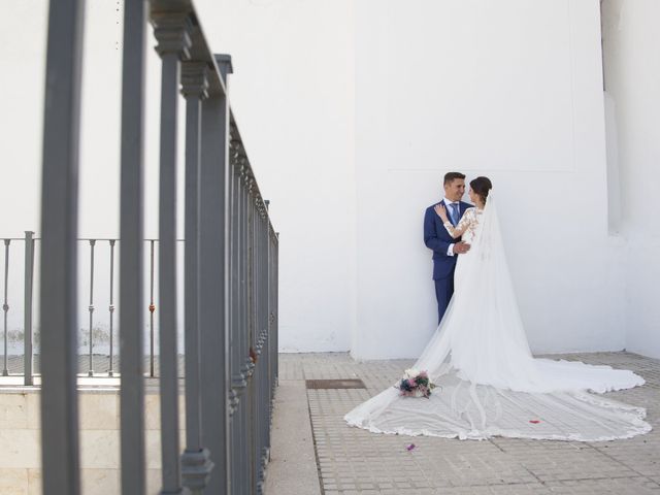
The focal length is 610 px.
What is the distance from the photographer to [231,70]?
4.26 feet

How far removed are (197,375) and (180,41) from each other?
18.7 inches

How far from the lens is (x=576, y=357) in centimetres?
591

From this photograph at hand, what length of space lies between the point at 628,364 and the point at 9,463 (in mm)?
5070

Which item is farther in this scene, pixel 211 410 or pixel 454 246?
pixel 454 246

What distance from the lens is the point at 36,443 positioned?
4.12 metres

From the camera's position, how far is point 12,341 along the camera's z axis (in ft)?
21.2

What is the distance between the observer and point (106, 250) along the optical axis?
6453mm

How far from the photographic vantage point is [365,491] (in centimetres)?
244

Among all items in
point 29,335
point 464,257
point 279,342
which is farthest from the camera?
point 279,342

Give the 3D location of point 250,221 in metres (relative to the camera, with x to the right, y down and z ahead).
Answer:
(-0.27, -0.09, 2.02)

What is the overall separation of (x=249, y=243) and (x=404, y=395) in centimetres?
238

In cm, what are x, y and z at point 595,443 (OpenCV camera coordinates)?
(132, 98, 303)

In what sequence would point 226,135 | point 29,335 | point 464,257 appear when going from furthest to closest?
point 464,257
point 29,335
point 226,135

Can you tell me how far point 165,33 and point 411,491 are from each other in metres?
2.14

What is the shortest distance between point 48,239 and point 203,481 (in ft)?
1.87

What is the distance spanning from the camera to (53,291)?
0.45 meters

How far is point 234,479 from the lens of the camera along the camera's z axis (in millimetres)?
1379

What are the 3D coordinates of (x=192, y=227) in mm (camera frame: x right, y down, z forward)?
(-205, -30, 907)

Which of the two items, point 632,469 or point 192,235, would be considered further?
point 632,469

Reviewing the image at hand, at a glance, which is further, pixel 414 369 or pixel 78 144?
pixel 414 369

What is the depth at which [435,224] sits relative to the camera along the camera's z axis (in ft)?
19.1

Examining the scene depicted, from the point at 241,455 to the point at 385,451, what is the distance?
1577 millimetres
